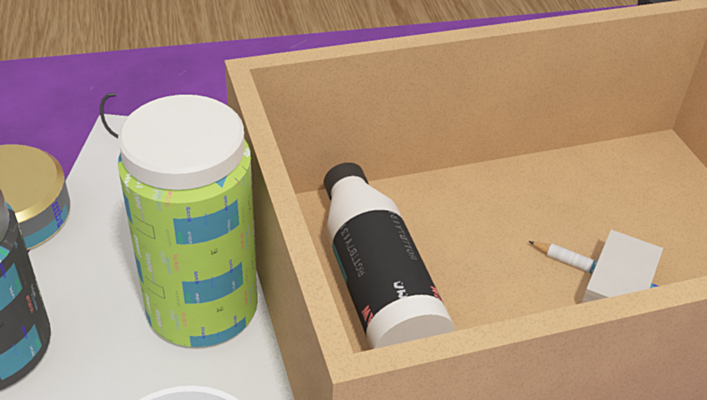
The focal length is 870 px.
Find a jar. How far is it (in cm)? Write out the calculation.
Pixel: (190, 217)
Endpoints: (128, 224), (253, 217)
Apparent span = √((253 - 128)² + (224 - 217)²) = 125 px
Actual span ≈ 7.0 cm
Distance = focal length × actual span / apparent span = 870 × 7.0 / 125 = 48.7 cm
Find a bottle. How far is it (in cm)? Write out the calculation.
Pixel: (380, 262)
Endpoints: (340, 270), (413, 241)
Apparent span = √((413 - 340)² + (270 - 241)²) = 79 px
Actual span ≈ 5.0 cm
Distance = focal length × actual span / apparent span = 870 × 5.0 / 79 = 55.1 cm
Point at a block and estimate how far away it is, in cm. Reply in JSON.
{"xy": [623, 267], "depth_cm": 57.5}
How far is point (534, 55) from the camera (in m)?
0.62
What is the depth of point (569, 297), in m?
0.58
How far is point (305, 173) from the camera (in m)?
0.64
